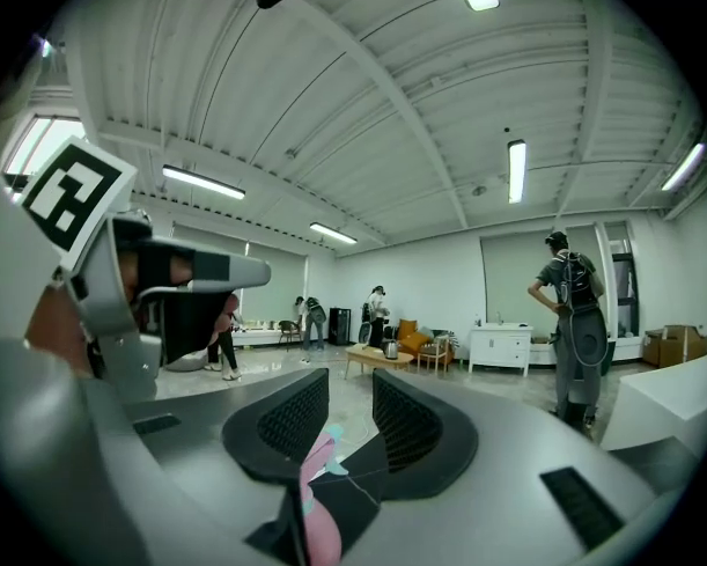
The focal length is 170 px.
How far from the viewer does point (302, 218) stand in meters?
3.47

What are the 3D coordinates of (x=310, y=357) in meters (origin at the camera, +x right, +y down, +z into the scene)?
(-0.853, 1.487, 3.283)

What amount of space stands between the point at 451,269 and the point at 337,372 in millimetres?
3042

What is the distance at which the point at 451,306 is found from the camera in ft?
11.15

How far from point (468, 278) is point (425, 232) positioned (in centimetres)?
135.1

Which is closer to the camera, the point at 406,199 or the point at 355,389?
the point at 355,389

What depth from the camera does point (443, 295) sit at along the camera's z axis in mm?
3527

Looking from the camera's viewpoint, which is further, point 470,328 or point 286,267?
point 286,267

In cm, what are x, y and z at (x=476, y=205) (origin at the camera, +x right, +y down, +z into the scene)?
(216.5, -136.6, 259.0)

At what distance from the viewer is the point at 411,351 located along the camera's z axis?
3.04 metres

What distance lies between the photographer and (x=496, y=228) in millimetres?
2919

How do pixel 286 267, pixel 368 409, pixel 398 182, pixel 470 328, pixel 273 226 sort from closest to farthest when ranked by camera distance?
pixel 368 409
pixel 398 182
pixel 470 328
pixel 273 226
pixel 286 267

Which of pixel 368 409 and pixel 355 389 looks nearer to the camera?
pixel 368 409

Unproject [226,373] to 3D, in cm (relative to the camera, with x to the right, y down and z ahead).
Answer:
(-166.8, 119.0, 182.9)

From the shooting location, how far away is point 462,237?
3.36 metres

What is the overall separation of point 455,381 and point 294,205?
395.1cm

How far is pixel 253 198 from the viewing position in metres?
2.66

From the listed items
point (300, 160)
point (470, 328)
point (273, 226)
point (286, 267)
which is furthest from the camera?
point (286, 267)

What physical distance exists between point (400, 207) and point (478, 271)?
2023 mm

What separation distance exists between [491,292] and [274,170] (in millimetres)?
4297

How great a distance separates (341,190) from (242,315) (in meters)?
3.40

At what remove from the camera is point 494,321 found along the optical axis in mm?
2895

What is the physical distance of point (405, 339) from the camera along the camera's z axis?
10.872ft
